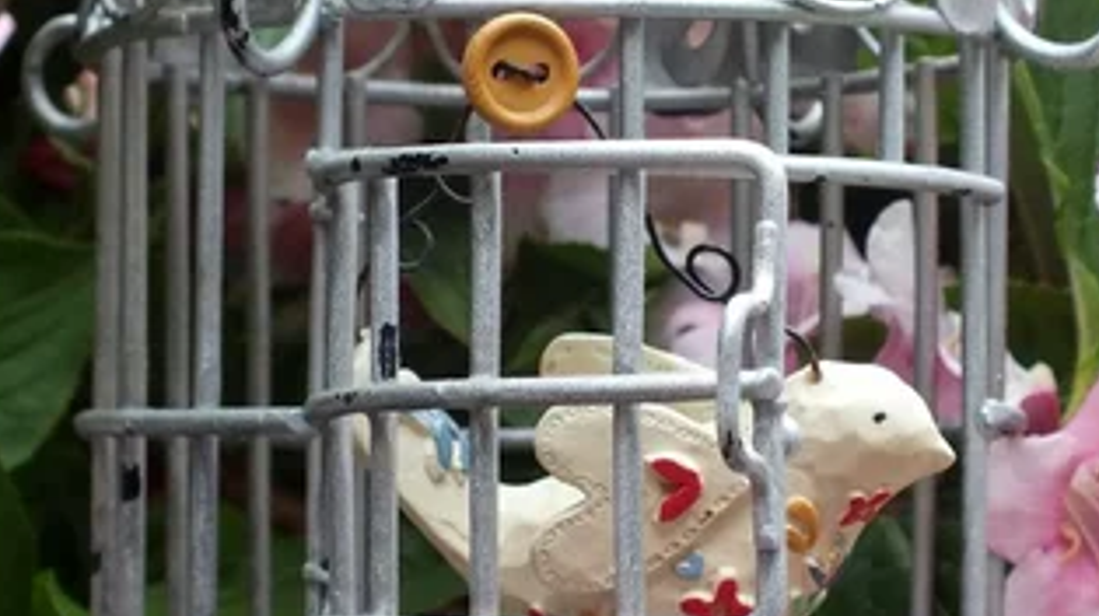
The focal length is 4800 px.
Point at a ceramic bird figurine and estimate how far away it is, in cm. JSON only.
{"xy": [680, 488], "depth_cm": 47.4}
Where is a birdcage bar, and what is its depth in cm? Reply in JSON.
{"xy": [106, 393], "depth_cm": 51.4}
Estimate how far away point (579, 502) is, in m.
0.481
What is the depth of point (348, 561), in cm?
47.6
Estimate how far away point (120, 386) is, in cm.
51.4
